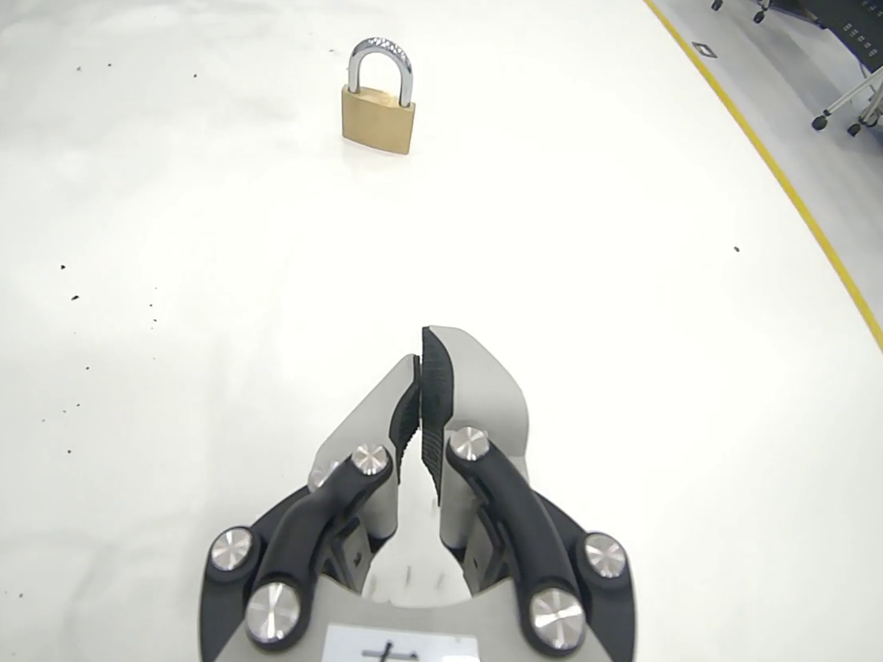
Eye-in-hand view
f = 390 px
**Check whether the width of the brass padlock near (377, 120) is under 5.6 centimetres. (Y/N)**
Y.

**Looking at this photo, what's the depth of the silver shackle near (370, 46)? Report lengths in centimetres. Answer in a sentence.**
Relative to the camera, the silver shackle near (370, 46) sits at a depth of 19.9 centimetres.

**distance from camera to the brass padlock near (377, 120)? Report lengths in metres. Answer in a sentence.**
Measured from the camera, the brass padlock near (377, 120) is 0.230 metres away.

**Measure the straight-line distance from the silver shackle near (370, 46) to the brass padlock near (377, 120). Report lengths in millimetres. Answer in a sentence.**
The vector from the silver shackle near (370, 46) to the brass padlock near (377, 120) has a length of 38 millimetres.

